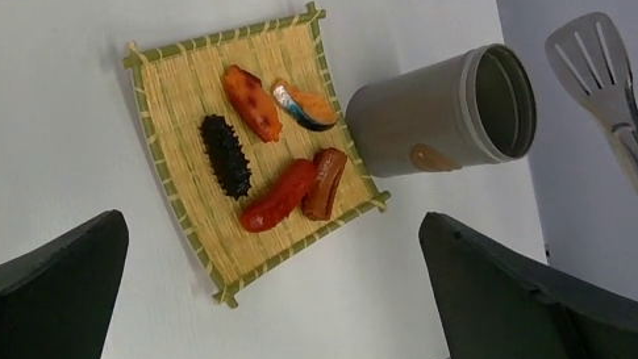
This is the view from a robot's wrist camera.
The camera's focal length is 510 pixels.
Question: Give an estimate of the overall length of the food seen at 250,100. I need it in millimetres. Just the number.
Answer: 78

